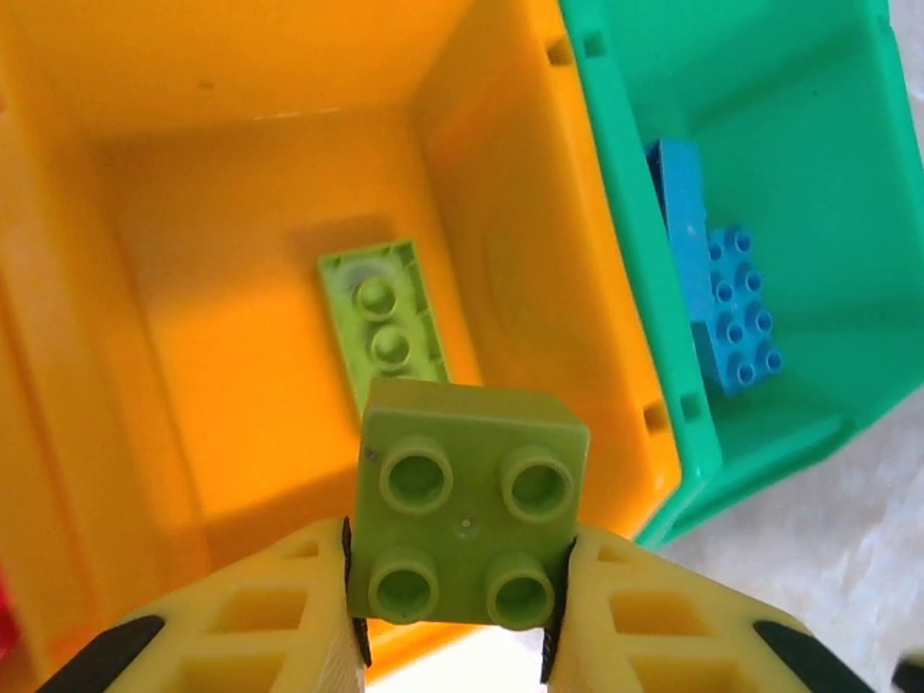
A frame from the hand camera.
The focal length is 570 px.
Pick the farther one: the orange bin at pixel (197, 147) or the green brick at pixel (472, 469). The orange bin.
